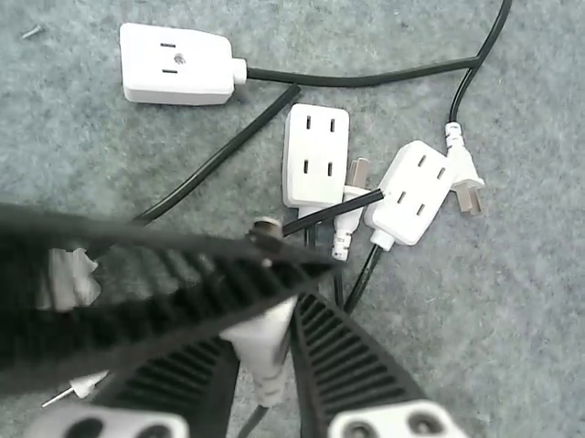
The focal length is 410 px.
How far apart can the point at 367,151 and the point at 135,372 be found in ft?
0.567

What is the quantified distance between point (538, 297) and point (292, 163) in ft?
0.529

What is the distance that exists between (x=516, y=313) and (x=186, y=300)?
0.719 feet

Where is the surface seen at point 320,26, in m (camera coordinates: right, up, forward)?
(0.011, 0.107, 0.229)

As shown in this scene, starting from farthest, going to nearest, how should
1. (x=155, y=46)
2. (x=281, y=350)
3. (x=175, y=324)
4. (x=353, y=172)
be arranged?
(x=353, y=172), (x=155, y=46), (x=281, y=350), (x=175, y=324)

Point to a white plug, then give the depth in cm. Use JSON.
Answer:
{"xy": [263, 361], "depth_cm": 10.6}

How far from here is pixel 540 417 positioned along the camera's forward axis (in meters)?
0.229

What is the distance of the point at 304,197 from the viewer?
20.0cm

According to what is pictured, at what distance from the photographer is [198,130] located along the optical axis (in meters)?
0.208

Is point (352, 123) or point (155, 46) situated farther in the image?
point (352, 123)

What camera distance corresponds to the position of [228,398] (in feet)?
0.326

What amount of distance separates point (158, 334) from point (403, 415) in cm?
4.5

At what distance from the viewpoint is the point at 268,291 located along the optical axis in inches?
2.96

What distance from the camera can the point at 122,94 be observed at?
0.201 metres

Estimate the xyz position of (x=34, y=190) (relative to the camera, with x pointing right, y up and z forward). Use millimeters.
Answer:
(-121, 13, 188)

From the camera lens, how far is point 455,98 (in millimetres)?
237

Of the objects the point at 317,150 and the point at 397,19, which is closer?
the point at 317,150

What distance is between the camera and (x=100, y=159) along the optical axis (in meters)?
0.196
